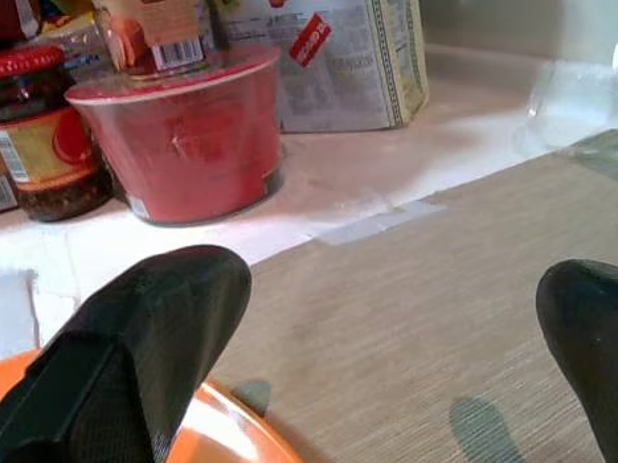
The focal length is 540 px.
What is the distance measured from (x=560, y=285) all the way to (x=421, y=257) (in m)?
0.155

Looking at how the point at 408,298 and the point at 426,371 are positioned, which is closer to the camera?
the point at 426,371

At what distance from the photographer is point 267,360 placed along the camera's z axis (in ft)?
0.662

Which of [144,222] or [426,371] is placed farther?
[144,222]

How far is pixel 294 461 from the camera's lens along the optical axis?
14.0 centimetres

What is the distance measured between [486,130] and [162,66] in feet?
0.721

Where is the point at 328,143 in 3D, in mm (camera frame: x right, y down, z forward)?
(16, -66, 409)

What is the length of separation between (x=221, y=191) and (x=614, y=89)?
26.0cm

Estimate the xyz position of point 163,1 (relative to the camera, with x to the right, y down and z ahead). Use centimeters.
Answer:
(-8.0, -12.7, 30.3)

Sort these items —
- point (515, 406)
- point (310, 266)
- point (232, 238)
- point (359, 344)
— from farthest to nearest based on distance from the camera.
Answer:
point (232, 238) > point (310, 266) > point (359, 344) > point (515, 406)

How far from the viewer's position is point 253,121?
31.2 centimetres

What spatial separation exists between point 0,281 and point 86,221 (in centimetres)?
7.0

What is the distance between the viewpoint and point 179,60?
0.318 metres

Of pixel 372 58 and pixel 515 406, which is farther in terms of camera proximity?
pixel 372 58

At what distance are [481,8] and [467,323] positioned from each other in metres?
0.332

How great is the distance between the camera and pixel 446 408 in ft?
0.544

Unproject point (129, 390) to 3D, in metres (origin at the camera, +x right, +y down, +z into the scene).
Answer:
(-0.022, 0.020, 0.069)

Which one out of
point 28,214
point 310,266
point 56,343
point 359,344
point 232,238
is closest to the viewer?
point 56,343

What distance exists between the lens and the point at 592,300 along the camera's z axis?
81 millimetres

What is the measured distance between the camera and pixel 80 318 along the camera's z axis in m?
0.072

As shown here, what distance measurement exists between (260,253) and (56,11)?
282mm

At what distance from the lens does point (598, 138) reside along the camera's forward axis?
0.328 metres

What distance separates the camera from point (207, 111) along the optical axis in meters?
0.293
